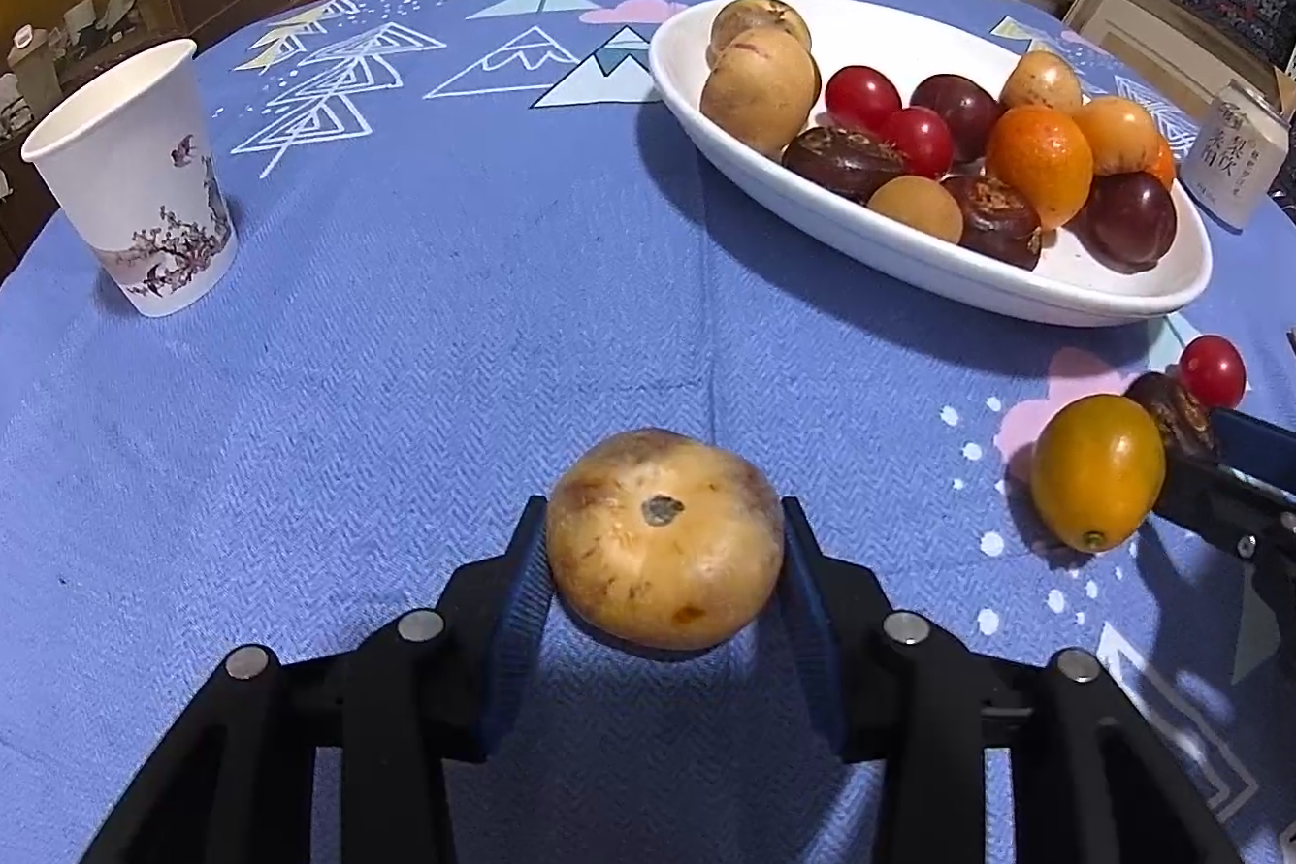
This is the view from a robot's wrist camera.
Which side of the red tomato @ (861, 94) is the midpoint between the tan round fruit @ (662, 528) and the red tomato @ (861, 94), left or right?
A. left
B. right
Answer:
A.
Which wording, farther from or closer to, turns 'the dark brown fruit @ (1001, 226) is ___ the lens than the tan round fruit @ (662, 528)' into a correct statement?
A. farther from
B. closer to
Answer:
A.
Would it be wrong to deny that the tan round fruit @ (662, 528) is to the right of the red tomato @ (861, 94), from the camera's perspective?
A. yes
B. no
Answer:
B.
To slide the dark brown fruit @ (1001, 226) toward the centre of the photo, which side of it should you push on, right or left?
A. right
B. left
Answer:
A.
If a zoomed-in crop is centered on the dark brown fruit @ (1001, 226) and I want it on the paper cup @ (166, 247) instead, which way do I slide the crop, left or right?
A. left
B. right
Answer:
A.
If this photo were cut into a left photo and a right photo, which one, right or left, would the paper cup mostly fit into?
A. right
B. left
Answer:
B.
